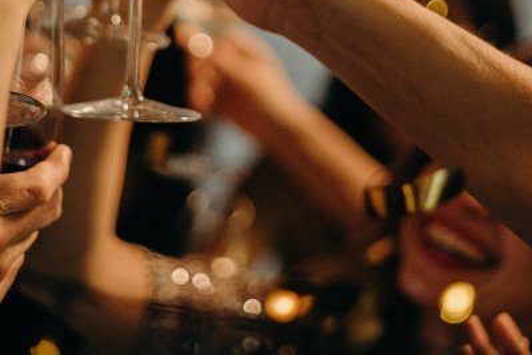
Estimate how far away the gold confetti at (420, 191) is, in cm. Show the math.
Edge pixels: (365, 209), (465, 181)
True span ≈ 6.8 cm
Span in pixels = √((465 − 365)² + (209 − 181)²) = 104 px
Focal length ≈ 1920 px
Distance = focal length × true span / span in pixels = 1920 × 6.8 / 104 = 125.5 cm
